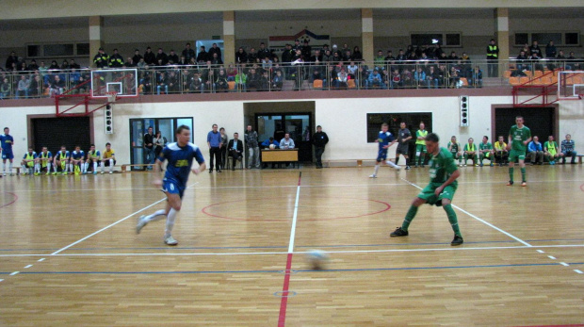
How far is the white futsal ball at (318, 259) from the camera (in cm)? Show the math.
Edges: (306, 257), (328, 257)
True size ≈ 26.1 cm
Size in pixels = 328 − 306 = 22 px
Focal length ≈ 510 px
Distance from the camera = focal length × true size / size in pixels = 510 × 26.1 / 22 = 605.0 cm
